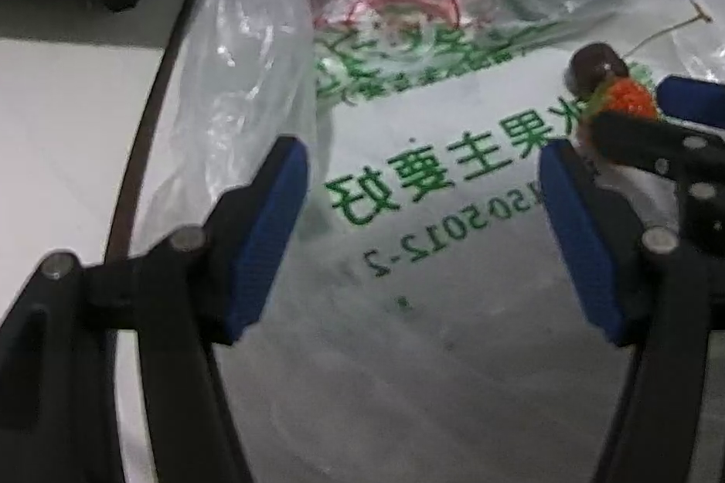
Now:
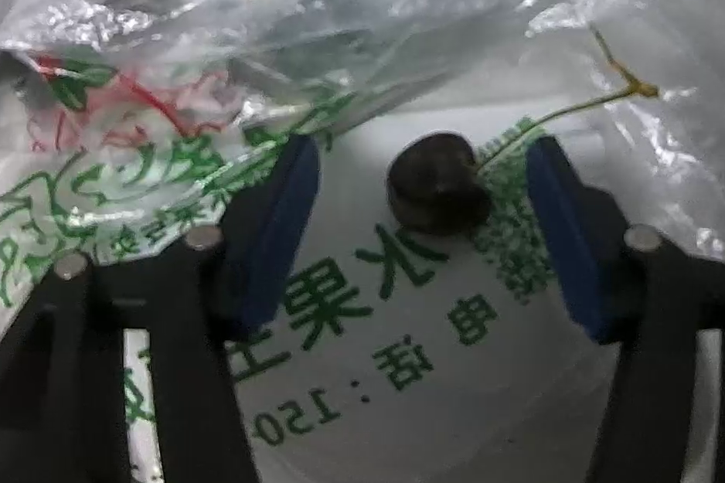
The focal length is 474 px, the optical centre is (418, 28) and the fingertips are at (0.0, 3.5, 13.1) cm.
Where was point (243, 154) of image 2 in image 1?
[487, 45]
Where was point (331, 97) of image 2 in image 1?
[545, 20]
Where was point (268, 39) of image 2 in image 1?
out of view
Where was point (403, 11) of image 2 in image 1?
out of view
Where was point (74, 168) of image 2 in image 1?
[352, 39]
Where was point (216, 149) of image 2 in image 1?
[471, 39]
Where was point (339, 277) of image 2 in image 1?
[540, 120]
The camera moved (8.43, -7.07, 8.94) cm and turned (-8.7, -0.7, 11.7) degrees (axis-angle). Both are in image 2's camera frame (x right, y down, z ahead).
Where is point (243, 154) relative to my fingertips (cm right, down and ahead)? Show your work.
In image 1: (487, 45)
Lens distortion: large, but it mostly cancels out here
Without the rotation = (487, 45) rotated by (8.7, 0.7, -11.7) degrees = (488, -42)
Disparity in x = 488 - 243 = 245 px
Pixels from centre = 488 - 418 = 70 px
Depth = (focal length · move right - pixels from centre · move ahead) / disparity = (474 · 8.43 - 70 · 8.94) / 245 = (3995.82 - 625.8) / 245 = 3370.02 / 245 = 13.8 cm
Right of the camera ≈ -5.5 cm
Down from the camera ≈ 4.0 cm
Offset = (right, down, depth) - fingertips = (-5.5, 4.0, 13.8) - (0.0, 3.5, 13.1) = (-5.5, 0.5, 0.7) cm
If I closed now, would that point be between the fingertips? no
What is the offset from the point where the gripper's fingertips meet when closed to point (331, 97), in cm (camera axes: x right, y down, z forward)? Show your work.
In image 1: (545, 20)
Lens distortion: small
Without the rotation = (545, 20) rotated by (8.7, 0.7, -11.7) degrees = (542, -79)
Disparity in x = 542 - 331 = 211 px
Pixels from centre = 542 - 418 = 124 px
Depth = (focal length · move right - pixels from centre · move ahead) / disparity = (474 · 8.43 - 124 · 8.94) / 211 = (3995.82 - 1108.56) / 211 = 2887.26 / 211 = 13.7 cm
Right of the camera = (x - centre x) · depth / focal length = (331 - 418) · 13.7 / 474 = -2.5 cm
Down from the camera = (y - centre y) · depth / focal length = (97 - 28) · 13.7 / 474 = 2.0 cm
Offset = (right, down, depth) - fingertips = (-2.5, 2.0, 13.7) - (0.0, 3.5, 13.1) = (-2.5, -1.5, 0.6) cm
If I closed now, would that point be between the fingertips? maybe
